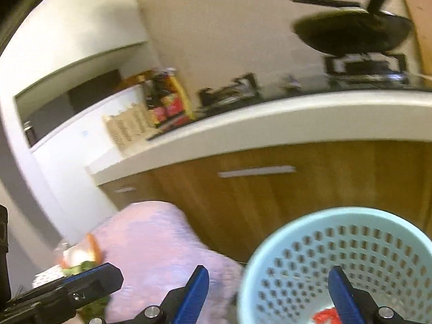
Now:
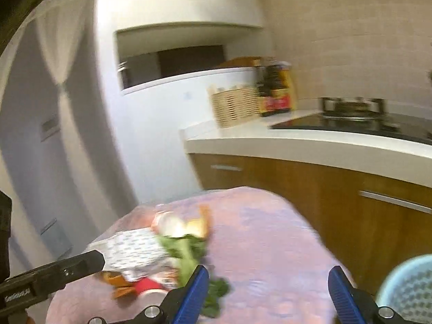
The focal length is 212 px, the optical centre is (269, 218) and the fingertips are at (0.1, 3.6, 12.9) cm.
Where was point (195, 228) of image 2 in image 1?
[90, 254]
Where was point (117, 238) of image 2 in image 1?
[37, 278]
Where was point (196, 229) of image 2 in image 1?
[90, 254]
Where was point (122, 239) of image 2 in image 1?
[40, 278]
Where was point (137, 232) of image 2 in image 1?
[50, 270]
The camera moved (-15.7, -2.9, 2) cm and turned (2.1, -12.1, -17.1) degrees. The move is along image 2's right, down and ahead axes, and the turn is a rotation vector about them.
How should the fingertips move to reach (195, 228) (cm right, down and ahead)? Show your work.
Same point in image 1: (90, 254)
Lens distortion: too large to triangulate
Depth ≈ 35.0 cm
Right of the camera ≈ -12.7 cm
Down from the camera ≈ 1.7 cm
Offset = (right, down, depth) − fingertips = (-12.7, 1.7, 35.0) − (0.1, 3.6, 12.9) = (-12.8, -1.9, 22.1) cm
Is that point where the fingertips would close? no
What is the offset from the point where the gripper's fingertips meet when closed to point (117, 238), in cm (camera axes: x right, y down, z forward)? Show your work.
Same point in image 1: (37, 278)
Lens distortion: too large to triangulate
Depth ≈ 24.6 cm
Right of the camera ≈ -21.8 cm
Down from the camera ≈ 2.8 cm
Offset = (right, down, depth) − fingertips = (-21.8, 2.8, 24.6) − (0.1, 3.6, 12.9) = (-21.9, -0.8, 11.7) cm
Is that point where the fingertips would close? no
